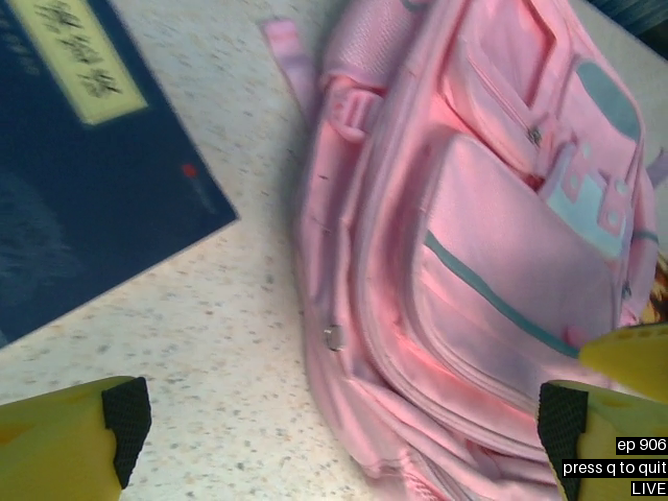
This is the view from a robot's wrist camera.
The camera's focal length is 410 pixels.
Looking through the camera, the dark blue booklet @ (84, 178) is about 19.9 cm away.
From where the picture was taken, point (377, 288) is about 21.8 cm away.
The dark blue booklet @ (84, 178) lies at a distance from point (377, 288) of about 15.8 cm.
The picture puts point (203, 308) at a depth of 22.5 cm.
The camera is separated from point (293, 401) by 24.3 cm.
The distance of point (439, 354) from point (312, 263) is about 8.4 cm.
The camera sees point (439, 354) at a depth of 21.9 cm.
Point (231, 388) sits 22.6 cm from the camera.
